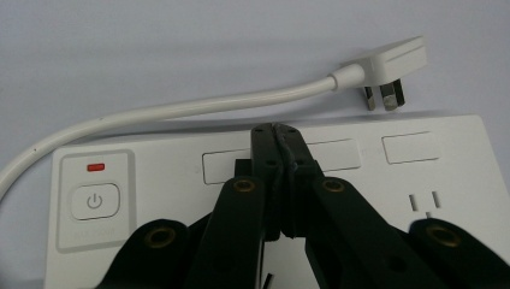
**Question:** If the image is revealed gradually from the bottom up, which of the plug or the power strip appears first?
**Answer:** the power strip

**Question:** Looking at the front of a transparency of this image, is the red indicator on the left or right of the power strip?
**Answer:** left

**Question:** If the aim is to nudge the power strip so it ends up nearer the red indicator, should the gripper contact the power strip on its left or right side from the camera's perspective?
**Answer:** right

**Question:** If this photo were rotated 90 degrees counterclockwise, would the power button located at (94, 200) be above or below the plug?
**Answer:** below

**Question:** Would shifting the power button located at (94, 200) a little to the left in the picture bring it closer to the plug there?
**Answer:** no

